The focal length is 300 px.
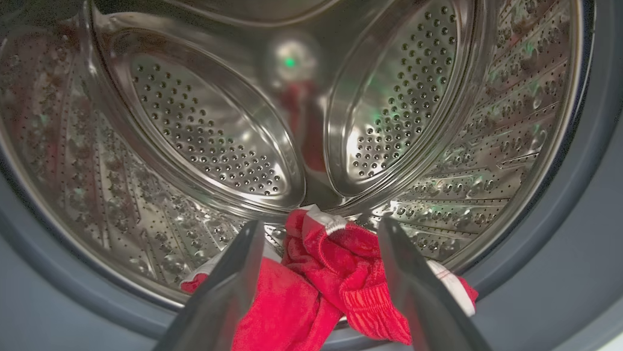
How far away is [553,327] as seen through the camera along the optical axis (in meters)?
0.14

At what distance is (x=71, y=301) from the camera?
0.559 feet

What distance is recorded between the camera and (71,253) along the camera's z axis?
0.19m

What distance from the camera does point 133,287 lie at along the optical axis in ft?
0.71

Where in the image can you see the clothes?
(321,295)

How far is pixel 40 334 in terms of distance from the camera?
0.481ft

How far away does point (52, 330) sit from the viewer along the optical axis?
0.502ft

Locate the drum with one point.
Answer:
(194, 125)
